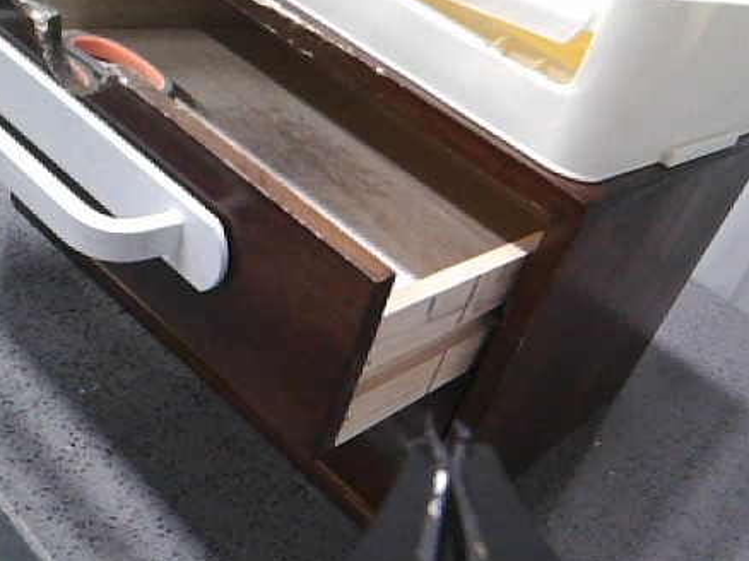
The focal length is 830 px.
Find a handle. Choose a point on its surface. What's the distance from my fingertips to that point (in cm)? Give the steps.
Where the fingertips would meet: pixel (463, 505), depth ≈ 11.7 cm
Handle: pixel (156, 223), depth ≈ 27.2 cm
Forward = object depth - fingertip depth = 27.2 - 11.7 = 15.5 cm
Right of the fingertips ≈ -9.8 cm
Down from the fingertips ≈ -5.0 cm
Distance = sqrt(forward^2 + right^2 + down^2) = sqrt(15.5^2 + (-9.8)^2 + (-5.0)^2) = 19.0 cm
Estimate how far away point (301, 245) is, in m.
0.24
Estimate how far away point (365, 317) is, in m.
0.23
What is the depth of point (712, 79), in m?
0.32
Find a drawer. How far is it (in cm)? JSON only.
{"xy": [305, 168], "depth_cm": 42.0}
